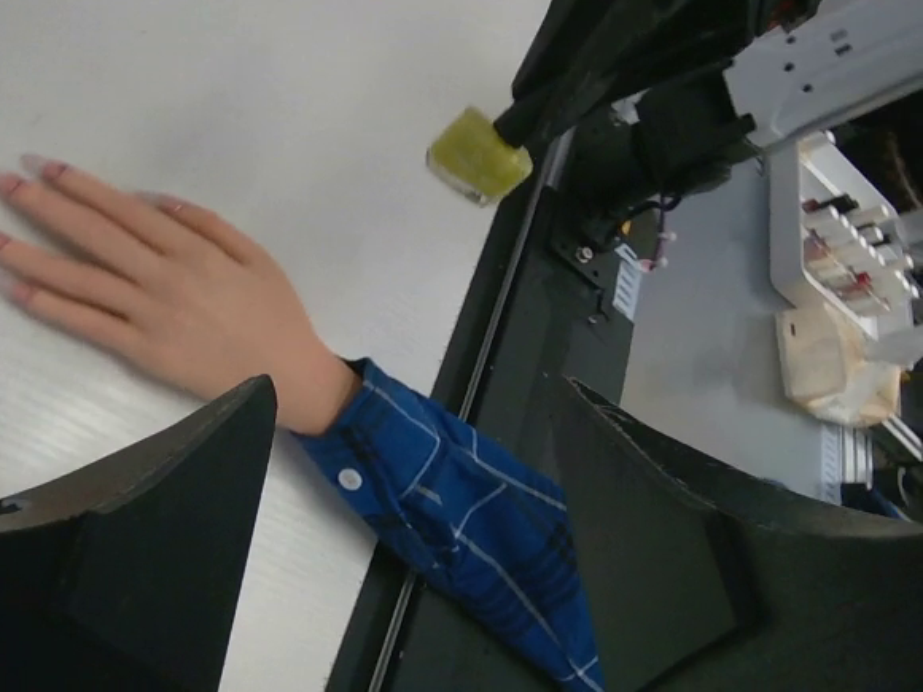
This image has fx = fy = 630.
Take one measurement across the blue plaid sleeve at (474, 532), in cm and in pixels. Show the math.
True size: about 9.6 cm
Edge pixels: (433, 586), (526, 467)
Size in the image = sqrt((526 - 433)^2 + (586 - 467)^2) = 151 px
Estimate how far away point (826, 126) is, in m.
0.40
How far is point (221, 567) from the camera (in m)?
0.12
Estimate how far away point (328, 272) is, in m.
0.39
